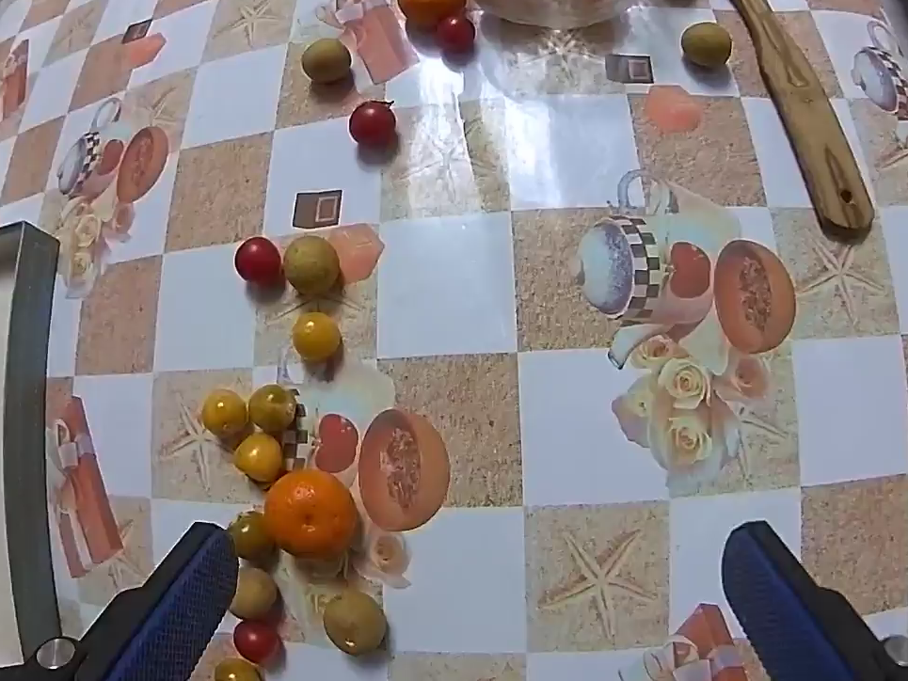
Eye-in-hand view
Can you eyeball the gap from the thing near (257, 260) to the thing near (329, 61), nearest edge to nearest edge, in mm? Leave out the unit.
96
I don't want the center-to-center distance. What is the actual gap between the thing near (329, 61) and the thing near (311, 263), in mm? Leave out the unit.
98
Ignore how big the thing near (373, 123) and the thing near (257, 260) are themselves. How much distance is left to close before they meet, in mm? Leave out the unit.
65
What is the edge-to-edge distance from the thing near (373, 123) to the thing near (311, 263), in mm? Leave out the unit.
55
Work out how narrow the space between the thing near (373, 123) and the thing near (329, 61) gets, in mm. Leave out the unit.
34
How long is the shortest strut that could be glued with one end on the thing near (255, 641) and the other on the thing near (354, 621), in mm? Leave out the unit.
28
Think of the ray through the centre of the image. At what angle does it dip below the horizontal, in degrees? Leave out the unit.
75
